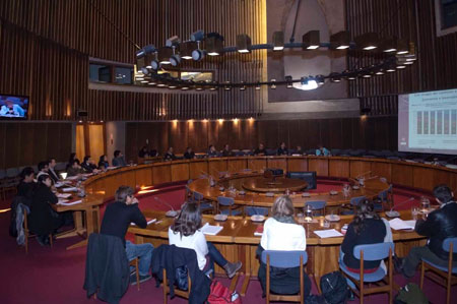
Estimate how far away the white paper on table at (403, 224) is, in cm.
432.8
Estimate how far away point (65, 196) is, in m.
6.211
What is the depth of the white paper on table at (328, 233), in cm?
406.6
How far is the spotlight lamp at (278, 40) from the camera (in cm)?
668.8
